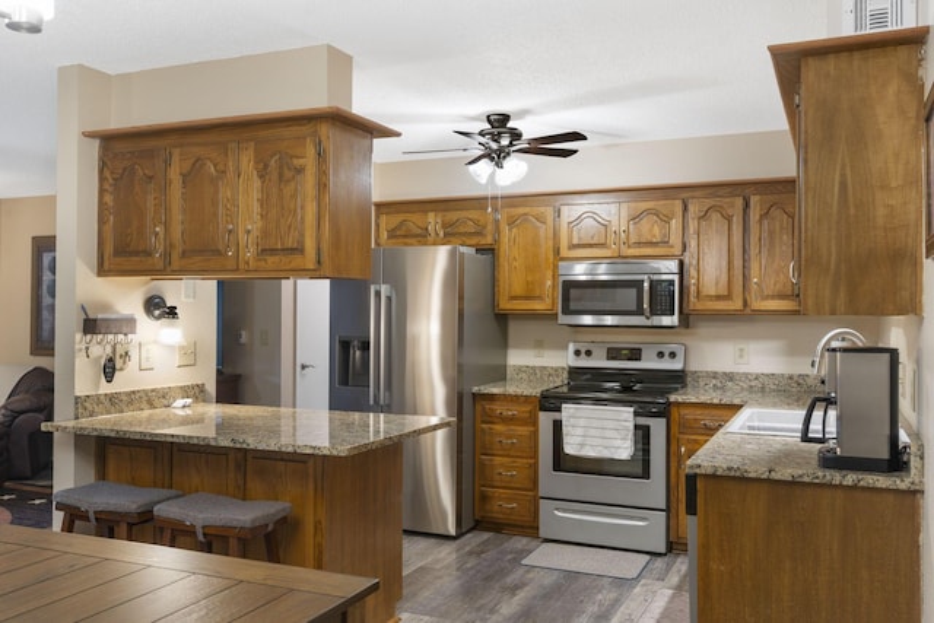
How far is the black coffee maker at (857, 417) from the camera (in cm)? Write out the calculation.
Endpoints: (851, 346), (851, 470)
Physical span: about 34.4 cm
Span in pixels = 470 - 346 = 124 px
Focal length: about 840 px
Distance from the camera = focal length * physical span / span in pixels = 840 * 34.4 / 124 = 233.0 cm
